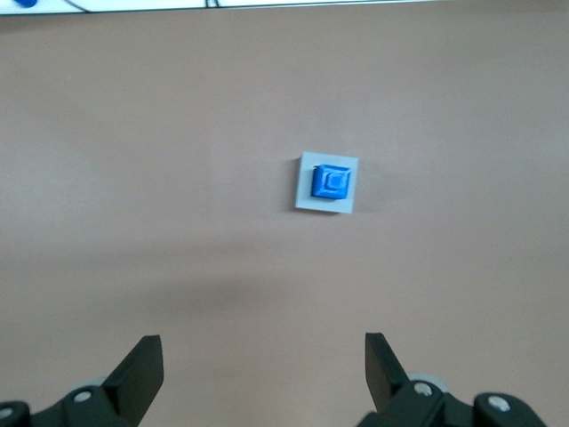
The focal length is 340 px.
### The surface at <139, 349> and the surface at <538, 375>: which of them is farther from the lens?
The surface at <538, 375>.

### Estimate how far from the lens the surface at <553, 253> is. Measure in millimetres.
Roughly 650 millimeters.

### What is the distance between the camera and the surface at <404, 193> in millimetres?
Roughly 636 millimeters.

